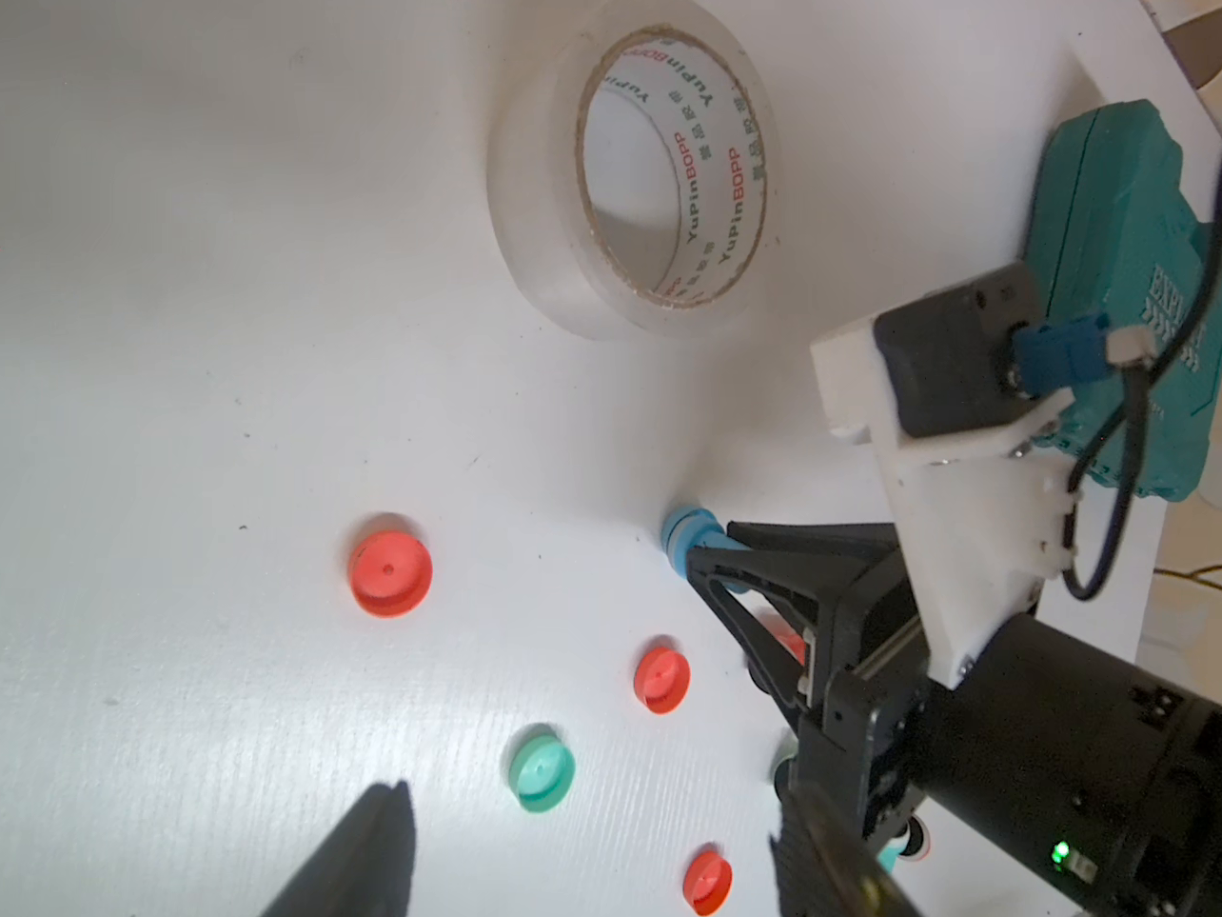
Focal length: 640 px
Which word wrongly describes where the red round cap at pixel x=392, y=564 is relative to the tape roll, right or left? right
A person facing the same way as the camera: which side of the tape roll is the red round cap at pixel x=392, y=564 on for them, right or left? left
